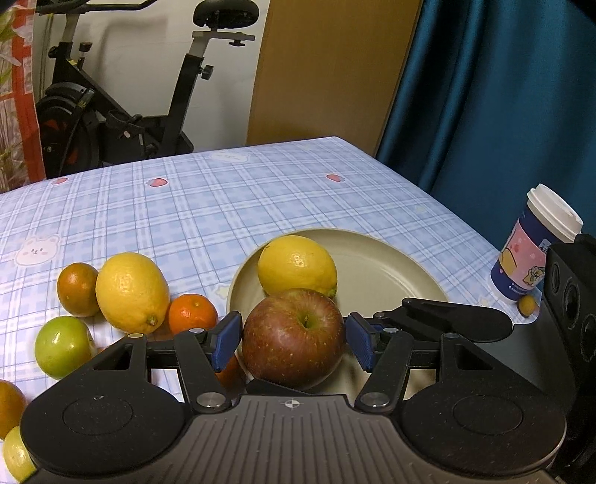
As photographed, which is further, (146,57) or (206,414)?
(146,57)

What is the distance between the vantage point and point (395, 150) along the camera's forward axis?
0.592m

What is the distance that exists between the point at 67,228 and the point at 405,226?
418mm

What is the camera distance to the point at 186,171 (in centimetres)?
36.1

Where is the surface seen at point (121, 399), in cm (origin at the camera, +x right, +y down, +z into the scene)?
(-4.2, 3.7, 5.2)

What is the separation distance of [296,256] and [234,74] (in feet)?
3.494

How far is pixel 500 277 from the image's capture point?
0.269 meters

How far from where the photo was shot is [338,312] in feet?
0.478

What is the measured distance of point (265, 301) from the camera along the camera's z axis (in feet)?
0.478

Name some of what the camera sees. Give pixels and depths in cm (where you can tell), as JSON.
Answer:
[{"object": "exercise bike", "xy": [122, 112]}, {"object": "green fruit", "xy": [62, 346], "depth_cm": 11.7}, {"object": "small yellow fruit", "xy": [529, 305]}, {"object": "mandarin", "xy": [192, 312], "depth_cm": 17.1}, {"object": "lid", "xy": [554, 212]}, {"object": "beige plate", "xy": [387, 268], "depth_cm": 26.3}]

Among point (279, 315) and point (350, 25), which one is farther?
point (350, 25)

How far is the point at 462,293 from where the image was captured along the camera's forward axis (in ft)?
0.885

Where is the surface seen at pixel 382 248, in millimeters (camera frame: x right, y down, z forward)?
(90, -1, 265)

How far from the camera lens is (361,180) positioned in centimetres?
42.9

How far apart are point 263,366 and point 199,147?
1.188m

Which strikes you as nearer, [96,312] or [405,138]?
[96,312]

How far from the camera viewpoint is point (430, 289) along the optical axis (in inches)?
9.43

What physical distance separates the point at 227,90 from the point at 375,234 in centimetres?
98.8
